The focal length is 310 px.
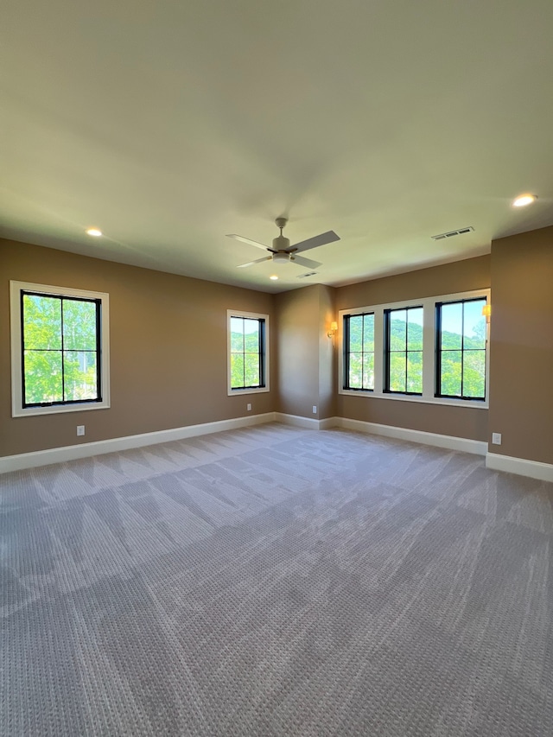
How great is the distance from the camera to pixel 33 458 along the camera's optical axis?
13.3 ft

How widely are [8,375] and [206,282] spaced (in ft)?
10.8

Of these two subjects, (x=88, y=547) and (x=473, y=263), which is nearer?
(x=88, y=547)

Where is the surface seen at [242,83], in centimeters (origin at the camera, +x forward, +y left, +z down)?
(168, 18, -153)

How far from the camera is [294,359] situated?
6586 millimetres

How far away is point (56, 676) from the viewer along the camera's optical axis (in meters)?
1.43

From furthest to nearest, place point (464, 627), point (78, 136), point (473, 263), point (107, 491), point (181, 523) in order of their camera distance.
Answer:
point (473, 263) → point (107, 491) → point (181, 523) → point (78, 136) → point (464, 627)

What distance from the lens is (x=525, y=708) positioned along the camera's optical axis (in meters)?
1.30

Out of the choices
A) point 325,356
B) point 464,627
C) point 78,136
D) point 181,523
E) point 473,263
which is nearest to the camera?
point 464,627

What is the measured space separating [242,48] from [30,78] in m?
1.14

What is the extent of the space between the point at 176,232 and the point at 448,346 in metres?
4.25

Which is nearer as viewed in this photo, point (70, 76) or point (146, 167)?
point (70, 76)

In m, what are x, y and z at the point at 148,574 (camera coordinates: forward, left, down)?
(2.10, 0.86, 1.38)

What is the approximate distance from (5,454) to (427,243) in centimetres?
594

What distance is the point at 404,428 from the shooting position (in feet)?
17.6

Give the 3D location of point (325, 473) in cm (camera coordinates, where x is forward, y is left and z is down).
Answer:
(389, -61, 130)

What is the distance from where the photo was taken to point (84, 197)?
2.85 meters

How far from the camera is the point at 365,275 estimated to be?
219 inches

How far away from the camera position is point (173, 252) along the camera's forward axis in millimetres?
4324

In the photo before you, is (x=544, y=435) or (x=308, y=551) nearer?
(x=308, y=551)

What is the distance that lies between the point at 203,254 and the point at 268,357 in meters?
2.97

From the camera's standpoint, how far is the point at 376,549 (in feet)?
7.75

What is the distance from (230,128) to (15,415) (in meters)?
4.15
